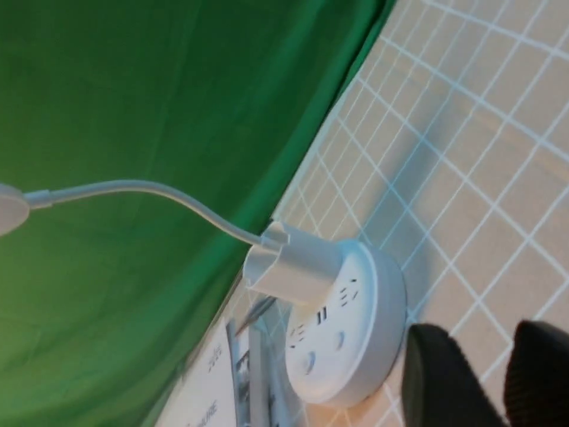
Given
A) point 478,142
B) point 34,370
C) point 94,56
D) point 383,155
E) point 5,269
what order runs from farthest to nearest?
1. point 34,370
2. point 5,269
3. point 94,56
4. point 383,155
5. point 478,142

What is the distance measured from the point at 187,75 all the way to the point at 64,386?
51.2 centimetres

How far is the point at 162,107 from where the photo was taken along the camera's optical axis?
0.627 metres

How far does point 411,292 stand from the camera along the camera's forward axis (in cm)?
39.9

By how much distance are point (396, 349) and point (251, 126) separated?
0.356 meters

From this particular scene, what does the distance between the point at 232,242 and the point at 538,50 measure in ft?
1.496

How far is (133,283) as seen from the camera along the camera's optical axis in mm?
746

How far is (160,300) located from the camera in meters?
0.765

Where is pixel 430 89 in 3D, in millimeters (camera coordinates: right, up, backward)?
(126, 107, -471)

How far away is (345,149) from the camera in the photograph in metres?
0.579

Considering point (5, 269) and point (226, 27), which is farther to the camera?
point (5, 269)

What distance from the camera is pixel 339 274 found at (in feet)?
1.426

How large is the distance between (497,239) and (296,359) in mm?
196

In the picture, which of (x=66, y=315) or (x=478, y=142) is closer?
(x=478, y=142)

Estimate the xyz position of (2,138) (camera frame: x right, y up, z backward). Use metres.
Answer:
(-0.322, 0.086, -0.608)

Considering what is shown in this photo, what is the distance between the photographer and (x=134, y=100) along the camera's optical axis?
2.024 feet

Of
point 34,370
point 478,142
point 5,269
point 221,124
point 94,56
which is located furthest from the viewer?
point 34,370

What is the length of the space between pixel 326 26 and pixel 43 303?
0.522 m

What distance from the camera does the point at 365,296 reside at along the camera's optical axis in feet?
1.292

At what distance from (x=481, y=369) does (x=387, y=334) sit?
3.10 inches

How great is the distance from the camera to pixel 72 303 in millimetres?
744

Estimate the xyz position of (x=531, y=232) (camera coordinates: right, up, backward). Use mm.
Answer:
(145, -11, -321)

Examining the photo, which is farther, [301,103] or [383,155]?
[301,103]
